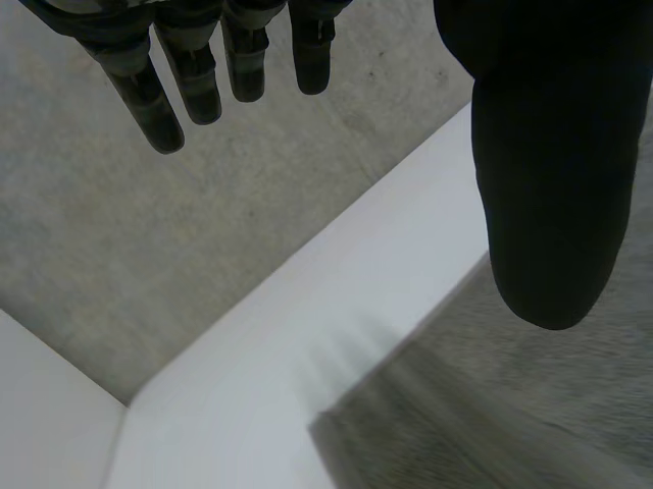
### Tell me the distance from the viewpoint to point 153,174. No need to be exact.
Approximately 60 cm.

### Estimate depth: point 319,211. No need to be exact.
Approximately 69 cm.

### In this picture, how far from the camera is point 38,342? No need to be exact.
Approximately 58 cm.

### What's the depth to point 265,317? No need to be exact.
Approximately 57 cm.

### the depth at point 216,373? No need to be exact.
Approximately 52 cm.

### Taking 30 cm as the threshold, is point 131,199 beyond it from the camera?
Yep.

